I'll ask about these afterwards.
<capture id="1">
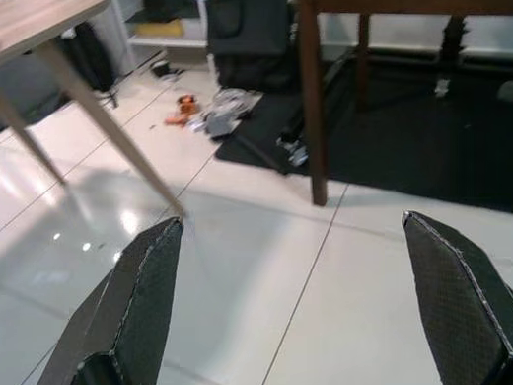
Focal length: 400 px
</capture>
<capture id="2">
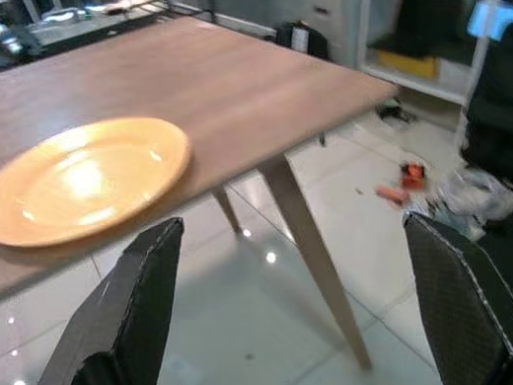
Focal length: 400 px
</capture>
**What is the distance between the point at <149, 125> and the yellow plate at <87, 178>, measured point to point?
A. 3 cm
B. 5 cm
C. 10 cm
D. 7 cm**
C

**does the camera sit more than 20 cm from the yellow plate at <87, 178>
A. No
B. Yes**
B

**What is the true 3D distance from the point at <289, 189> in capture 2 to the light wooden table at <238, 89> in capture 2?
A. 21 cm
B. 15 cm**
B

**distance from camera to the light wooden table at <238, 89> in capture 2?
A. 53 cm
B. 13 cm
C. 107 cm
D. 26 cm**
A

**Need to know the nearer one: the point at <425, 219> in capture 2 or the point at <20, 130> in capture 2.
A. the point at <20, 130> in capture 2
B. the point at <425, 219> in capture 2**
B

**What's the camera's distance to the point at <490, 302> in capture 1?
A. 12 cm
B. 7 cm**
B

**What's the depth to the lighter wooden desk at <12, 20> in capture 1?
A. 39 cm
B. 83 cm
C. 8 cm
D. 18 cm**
B

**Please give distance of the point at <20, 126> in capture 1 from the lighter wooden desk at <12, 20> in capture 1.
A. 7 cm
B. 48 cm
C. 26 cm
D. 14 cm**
B

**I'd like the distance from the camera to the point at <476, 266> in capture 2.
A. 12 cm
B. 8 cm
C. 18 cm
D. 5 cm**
B

